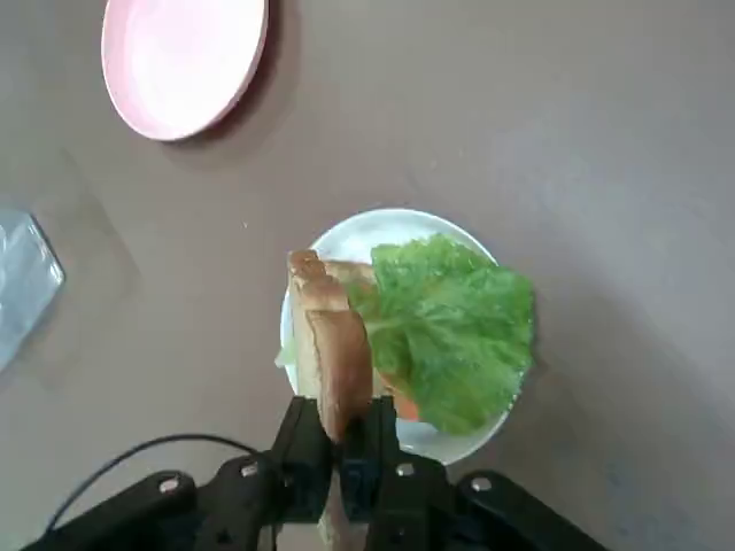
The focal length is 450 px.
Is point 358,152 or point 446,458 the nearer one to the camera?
point 446,458

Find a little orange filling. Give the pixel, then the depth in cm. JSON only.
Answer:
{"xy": [404, 406], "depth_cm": 29.5}

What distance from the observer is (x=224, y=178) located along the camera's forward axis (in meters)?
0.404

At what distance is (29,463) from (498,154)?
0.647 metres

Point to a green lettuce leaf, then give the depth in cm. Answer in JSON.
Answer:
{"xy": [456, 327], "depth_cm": 27.0}

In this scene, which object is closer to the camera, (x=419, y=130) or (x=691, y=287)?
(x=691, y=287)

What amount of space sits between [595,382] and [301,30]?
0.349 metres

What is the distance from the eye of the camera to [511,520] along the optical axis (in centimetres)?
8.7

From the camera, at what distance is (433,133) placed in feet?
1.050

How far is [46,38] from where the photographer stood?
51.9 centimetres

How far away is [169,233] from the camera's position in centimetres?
43.5

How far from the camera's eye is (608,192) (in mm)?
273

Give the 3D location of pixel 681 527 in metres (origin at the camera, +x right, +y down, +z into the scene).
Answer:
(0.182, 0.145, 0.259)

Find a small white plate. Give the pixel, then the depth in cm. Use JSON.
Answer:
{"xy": [381, 233], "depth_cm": 32.8}

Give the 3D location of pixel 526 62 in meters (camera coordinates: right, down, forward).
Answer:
(0.103, -0.144, 0.292)

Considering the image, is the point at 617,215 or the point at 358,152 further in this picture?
the point at 358,152

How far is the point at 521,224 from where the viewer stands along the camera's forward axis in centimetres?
29.5

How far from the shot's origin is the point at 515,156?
29.6cm

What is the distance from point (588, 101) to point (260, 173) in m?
0.259

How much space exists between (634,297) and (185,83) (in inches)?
16.44
